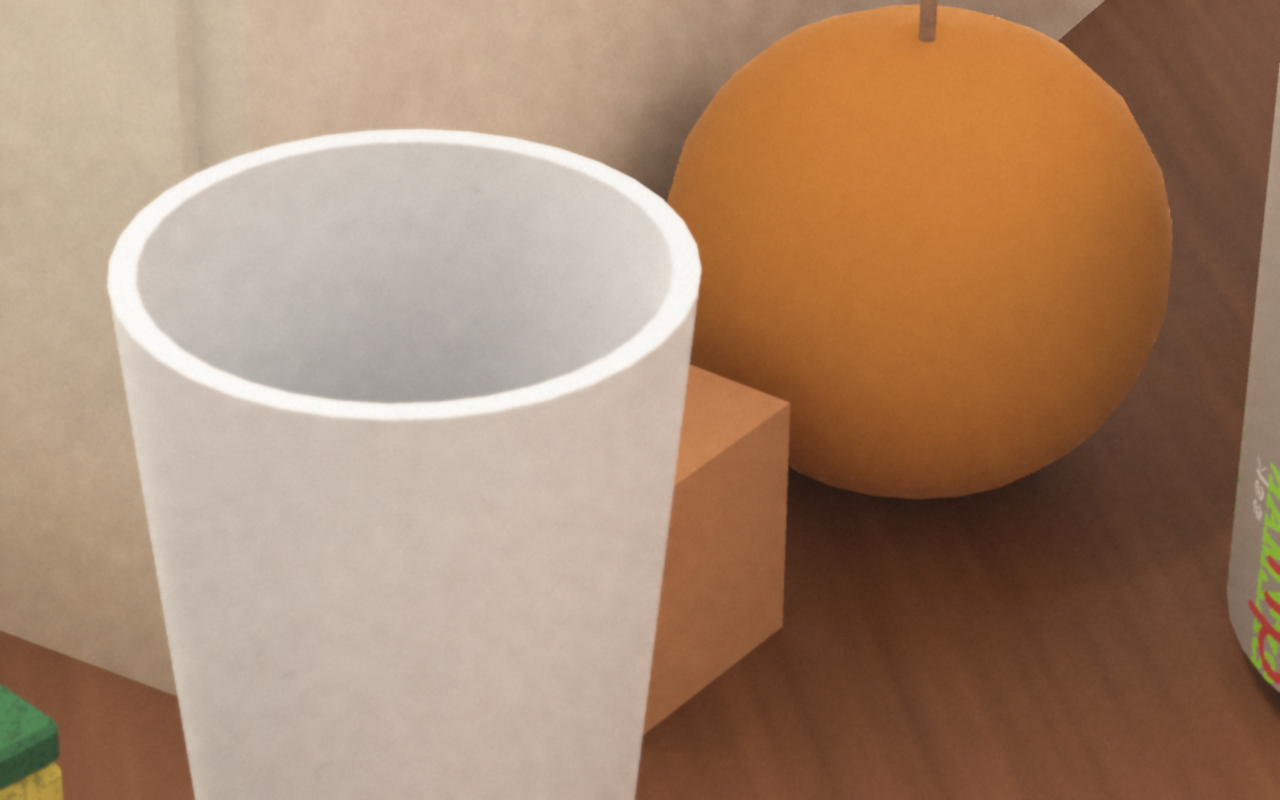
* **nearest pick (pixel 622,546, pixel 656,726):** pixel 622,546
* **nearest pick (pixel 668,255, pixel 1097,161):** pixel 668,255
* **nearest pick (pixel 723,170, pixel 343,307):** pixel 343,307
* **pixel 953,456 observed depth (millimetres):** 603
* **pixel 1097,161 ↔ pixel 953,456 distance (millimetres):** 48
